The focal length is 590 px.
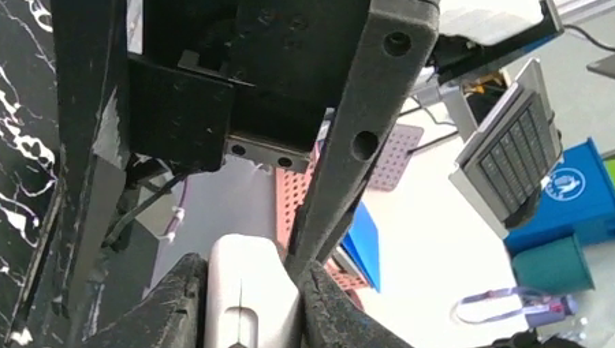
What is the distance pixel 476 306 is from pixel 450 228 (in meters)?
0.41

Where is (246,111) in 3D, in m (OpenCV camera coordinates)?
(-0.023, -0.024, 0.225)

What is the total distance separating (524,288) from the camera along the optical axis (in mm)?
2644

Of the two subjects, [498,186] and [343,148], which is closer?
[343,148]

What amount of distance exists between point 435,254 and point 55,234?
2.40 metres

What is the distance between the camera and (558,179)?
2.78m

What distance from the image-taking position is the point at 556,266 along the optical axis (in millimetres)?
2644

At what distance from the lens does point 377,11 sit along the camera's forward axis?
0.562 feet

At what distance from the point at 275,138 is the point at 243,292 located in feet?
0.42

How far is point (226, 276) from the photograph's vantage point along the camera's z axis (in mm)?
112

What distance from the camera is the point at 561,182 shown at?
9.046ft

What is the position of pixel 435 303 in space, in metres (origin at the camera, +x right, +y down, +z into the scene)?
(0.551, 0.566, 2.607)

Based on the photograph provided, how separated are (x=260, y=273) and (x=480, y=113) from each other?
0.84m

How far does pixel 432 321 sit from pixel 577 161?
98.5cm

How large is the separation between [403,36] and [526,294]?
265.5 centimetres

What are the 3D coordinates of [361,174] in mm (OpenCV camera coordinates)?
(17, 0, 189)

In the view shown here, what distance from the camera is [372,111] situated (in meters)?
0.18

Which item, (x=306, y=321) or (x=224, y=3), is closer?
(x=306, y=321)

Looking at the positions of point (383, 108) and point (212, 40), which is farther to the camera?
point (212, 40)

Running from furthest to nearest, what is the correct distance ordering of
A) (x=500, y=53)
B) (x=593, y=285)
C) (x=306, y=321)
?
(x=593, y=285), (x=500, y=53), (x=306, y=321)

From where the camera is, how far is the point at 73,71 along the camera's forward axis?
0.18 m

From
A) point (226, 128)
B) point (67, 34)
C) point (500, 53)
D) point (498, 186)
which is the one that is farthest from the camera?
point (498, 186)

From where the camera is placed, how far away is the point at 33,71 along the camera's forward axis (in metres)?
0.55
